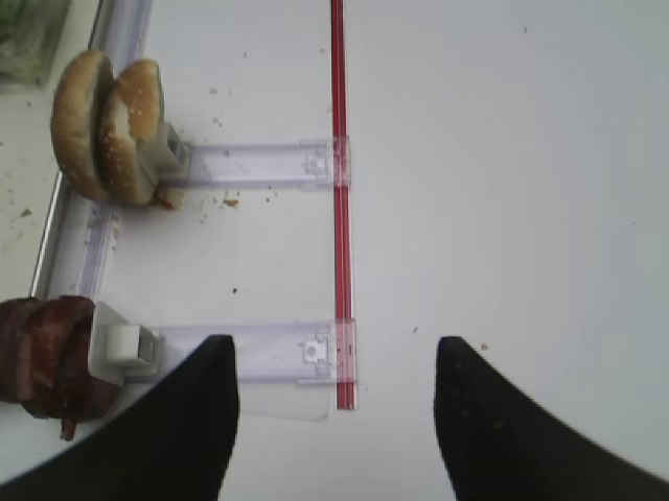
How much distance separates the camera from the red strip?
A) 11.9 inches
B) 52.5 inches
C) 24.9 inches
A
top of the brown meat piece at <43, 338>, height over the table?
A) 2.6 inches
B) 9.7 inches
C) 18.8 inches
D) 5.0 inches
A
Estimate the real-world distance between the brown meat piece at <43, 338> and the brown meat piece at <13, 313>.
0.8 inches
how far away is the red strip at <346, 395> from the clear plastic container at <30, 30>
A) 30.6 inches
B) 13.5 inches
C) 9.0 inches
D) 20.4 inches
B
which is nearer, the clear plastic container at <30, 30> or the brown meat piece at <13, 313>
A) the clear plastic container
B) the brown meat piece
B
